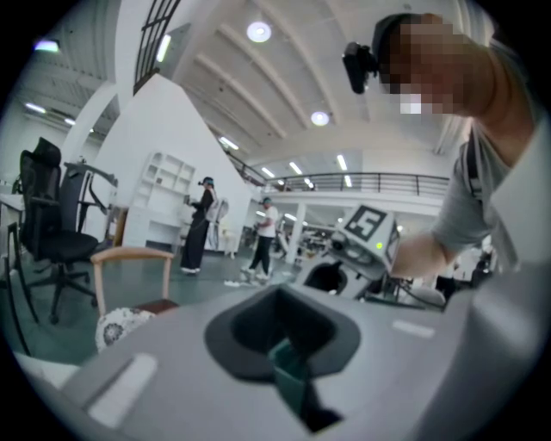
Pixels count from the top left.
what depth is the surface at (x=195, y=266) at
173.4 centimetres.
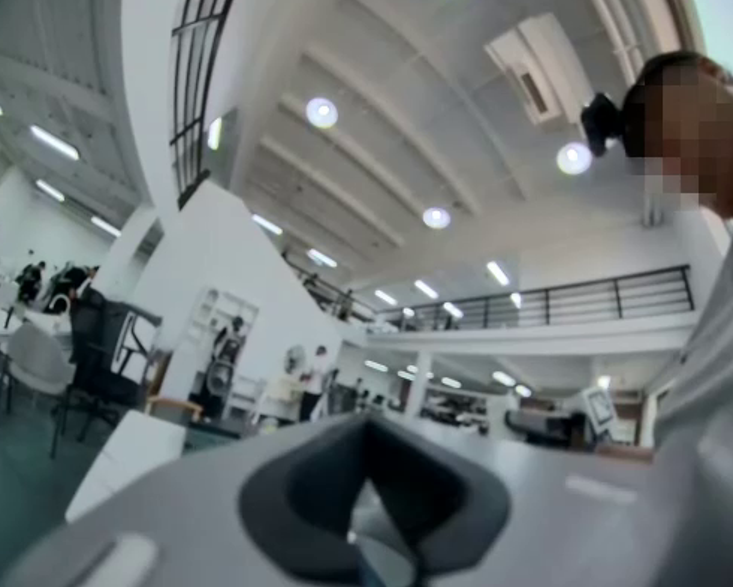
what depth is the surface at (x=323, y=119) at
326.8 centimetres.
